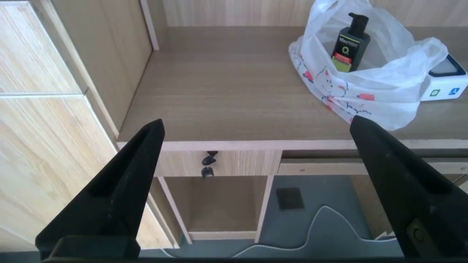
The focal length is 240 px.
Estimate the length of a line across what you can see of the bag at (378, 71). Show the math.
Actual span ≈ 26.3 cm
Endpoints: (304, 31), (421, 95)
Span in the image = √((421 - 304)² + (95 - 31)²) = 133 px
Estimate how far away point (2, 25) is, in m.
0.28
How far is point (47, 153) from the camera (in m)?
0.46
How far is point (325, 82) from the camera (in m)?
0.47
